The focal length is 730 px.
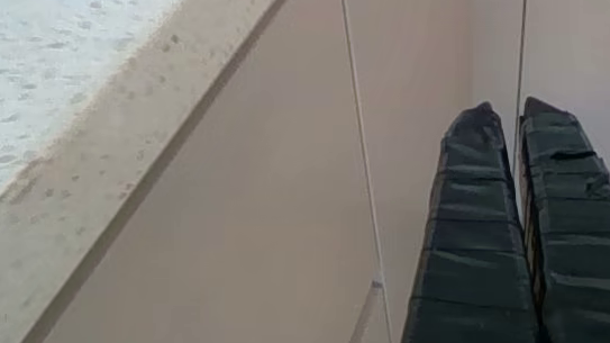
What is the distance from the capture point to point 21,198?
20.3 centimetres

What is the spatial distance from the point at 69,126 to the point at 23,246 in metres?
0.034

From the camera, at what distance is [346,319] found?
1.816ft

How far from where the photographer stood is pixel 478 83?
90.9 centimetres

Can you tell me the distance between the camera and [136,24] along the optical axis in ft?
0.809

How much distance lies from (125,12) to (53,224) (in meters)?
0.075

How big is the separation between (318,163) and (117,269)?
0.193 metres

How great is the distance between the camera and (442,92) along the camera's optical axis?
76.3 centimetres

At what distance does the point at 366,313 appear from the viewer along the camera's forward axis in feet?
2.014

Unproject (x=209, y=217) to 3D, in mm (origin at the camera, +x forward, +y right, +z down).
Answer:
(320, -38, 19)

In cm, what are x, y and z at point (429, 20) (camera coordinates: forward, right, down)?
(65.4, 11.4, -13.7)

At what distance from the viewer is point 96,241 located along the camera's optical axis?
0.823 ft

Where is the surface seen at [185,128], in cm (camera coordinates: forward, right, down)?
(28.8, -4.3, -1.6)

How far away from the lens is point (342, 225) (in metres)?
0.504

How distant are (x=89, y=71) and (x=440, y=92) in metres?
0.560

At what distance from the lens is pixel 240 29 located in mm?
298
